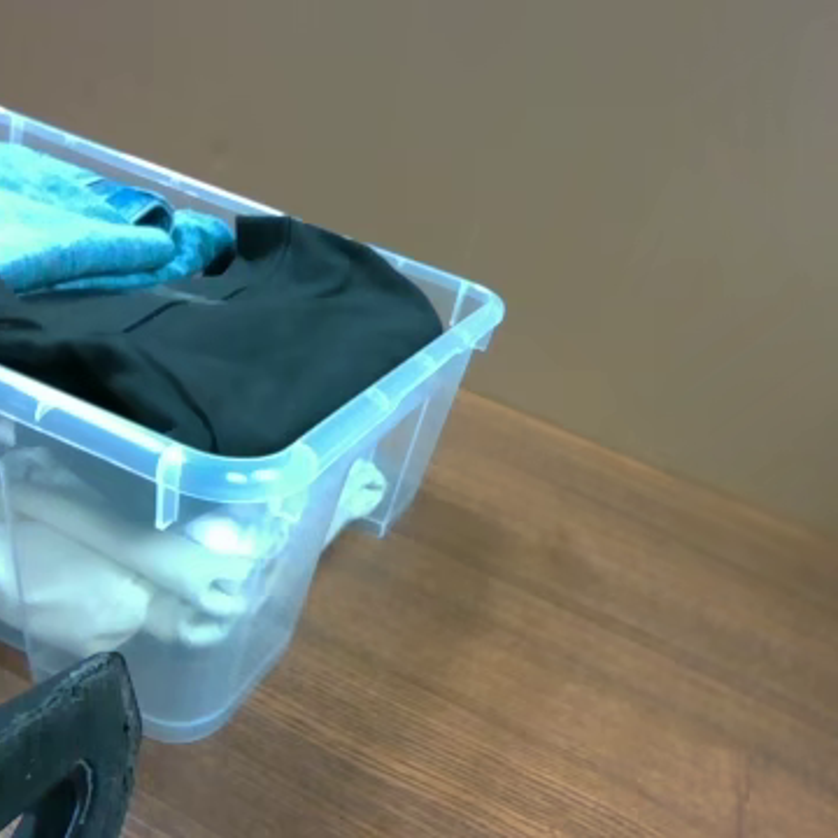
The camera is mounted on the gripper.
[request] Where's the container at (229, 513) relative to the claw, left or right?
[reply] left
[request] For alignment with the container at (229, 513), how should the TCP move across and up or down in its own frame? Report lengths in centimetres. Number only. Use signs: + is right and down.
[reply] (-9, 5)
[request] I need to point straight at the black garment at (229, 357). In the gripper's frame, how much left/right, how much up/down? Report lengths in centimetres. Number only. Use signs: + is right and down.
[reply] (-12, 4)
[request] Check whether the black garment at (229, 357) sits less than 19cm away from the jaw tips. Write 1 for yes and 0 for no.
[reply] 0
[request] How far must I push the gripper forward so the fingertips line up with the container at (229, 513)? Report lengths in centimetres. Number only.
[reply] 12
